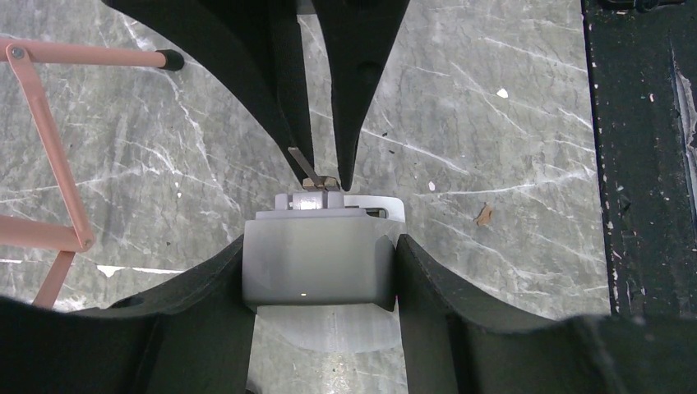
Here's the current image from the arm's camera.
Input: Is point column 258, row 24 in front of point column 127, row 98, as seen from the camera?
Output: Yes
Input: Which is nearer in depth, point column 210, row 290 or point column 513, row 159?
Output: Point column 210, row 290
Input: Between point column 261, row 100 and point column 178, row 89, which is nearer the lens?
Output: Point column 261, row 100
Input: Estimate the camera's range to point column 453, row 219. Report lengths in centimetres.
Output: Roughly 29.2 centimetres
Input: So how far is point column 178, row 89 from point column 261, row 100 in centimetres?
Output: Roughly 28.1 centimetres
